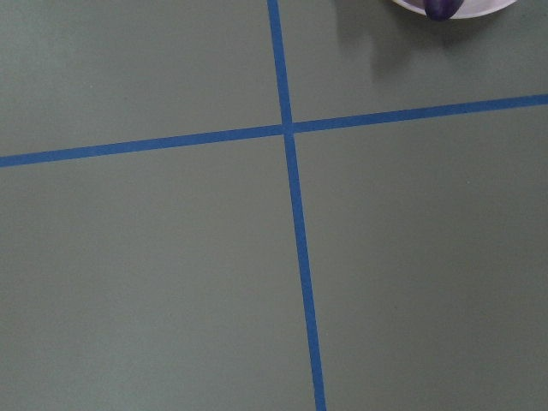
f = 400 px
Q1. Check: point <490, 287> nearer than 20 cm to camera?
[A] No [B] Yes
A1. [A]

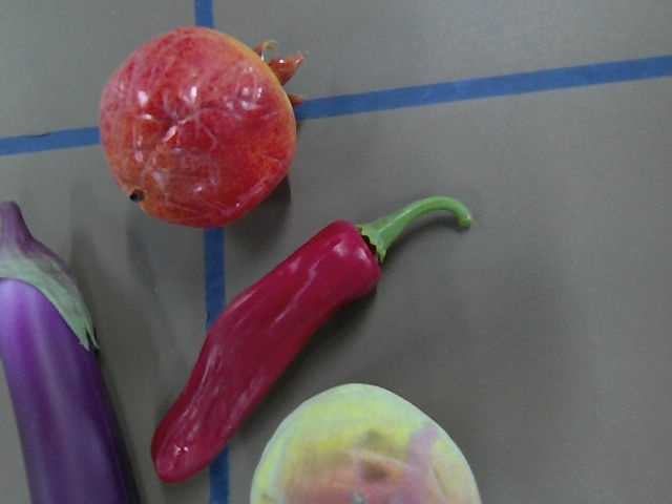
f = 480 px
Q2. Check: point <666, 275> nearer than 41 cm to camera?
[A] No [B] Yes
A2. [B]

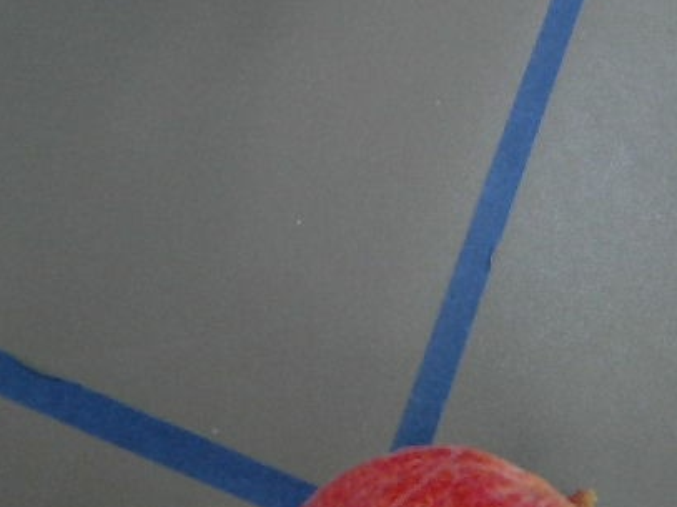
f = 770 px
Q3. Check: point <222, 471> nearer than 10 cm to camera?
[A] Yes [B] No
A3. [B]

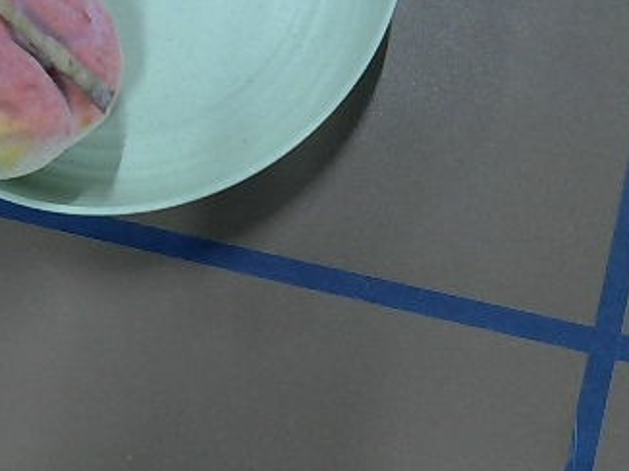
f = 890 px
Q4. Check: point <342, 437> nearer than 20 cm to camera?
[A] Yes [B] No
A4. [B]

